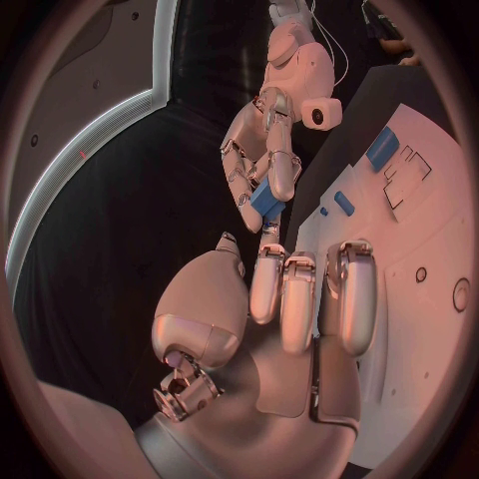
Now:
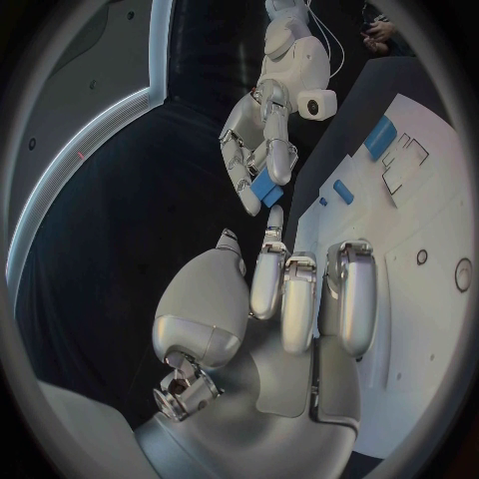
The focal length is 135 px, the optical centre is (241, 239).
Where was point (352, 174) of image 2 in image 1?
[353, 184]
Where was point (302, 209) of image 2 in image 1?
[303, 217]
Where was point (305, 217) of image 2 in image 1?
[306, 225]
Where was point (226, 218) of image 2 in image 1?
[226, 223]
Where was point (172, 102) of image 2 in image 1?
[174, 104]
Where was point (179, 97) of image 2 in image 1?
[181, 99]
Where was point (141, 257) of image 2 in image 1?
[140, 260]
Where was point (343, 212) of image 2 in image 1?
[344, 223]
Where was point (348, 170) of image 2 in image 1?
[349, 180]
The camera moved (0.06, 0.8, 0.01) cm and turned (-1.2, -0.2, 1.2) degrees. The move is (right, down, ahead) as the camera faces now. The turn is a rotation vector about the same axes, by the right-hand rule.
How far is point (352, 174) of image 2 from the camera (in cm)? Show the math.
Match in image 1: (353, 184)
Lens distortion: too large to triangulate
Depth by eye ≈ 19.8 cm
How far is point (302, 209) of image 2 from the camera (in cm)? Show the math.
Match in image 1: (303, 217)
Lens distortion: too large to triangulate
Depth by eye ≈ 40.9 cm
